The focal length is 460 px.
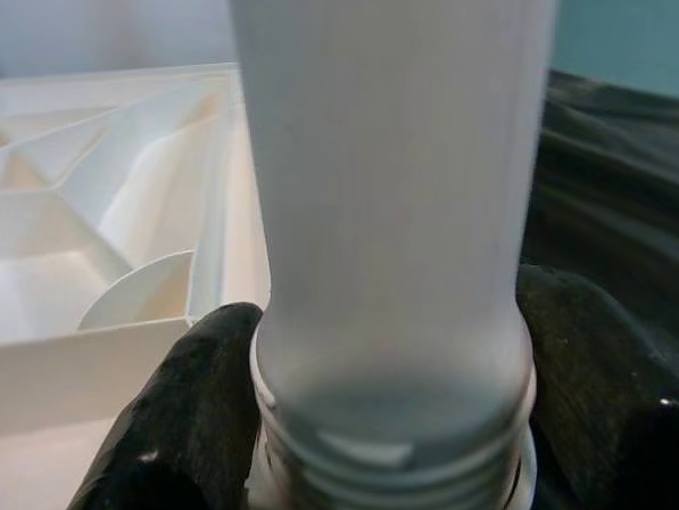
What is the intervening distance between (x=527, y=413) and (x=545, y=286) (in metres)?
0.02

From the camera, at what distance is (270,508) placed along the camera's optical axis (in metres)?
0.07

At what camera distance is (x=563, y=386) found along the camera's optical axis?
2.45 inches

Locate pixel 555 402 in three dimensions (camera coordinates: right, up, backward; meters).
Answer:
(0.030, -0.020, -0.063)

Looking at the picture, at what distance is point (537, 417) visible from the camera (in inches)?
2.62

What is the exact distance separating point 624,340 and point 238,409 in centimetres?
5.5

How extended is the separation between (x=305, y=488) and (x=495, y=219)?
46 millimetres

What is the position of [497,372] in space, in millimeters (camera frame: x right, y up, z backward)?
(22, -17, -65)

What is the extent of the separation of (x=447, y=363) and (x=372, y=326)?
0.01m

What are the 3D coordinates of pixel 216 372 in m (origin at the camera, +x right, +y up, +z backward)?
(-0.017, -0.017, -0.065)

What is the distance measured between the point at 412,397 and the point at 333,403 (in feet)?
0.04

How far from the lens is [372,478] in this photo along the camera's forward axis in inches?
2.40

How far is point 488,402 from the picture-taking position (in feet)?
0.21

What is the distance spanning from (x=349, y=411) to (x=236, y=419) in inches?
0.66

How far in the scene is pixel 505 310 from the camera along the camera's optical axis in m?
0.07

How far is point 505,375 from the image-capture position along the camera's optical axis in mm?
65

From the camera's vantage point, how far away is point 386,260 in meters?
0.06

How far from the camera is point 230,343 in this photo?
70 mm
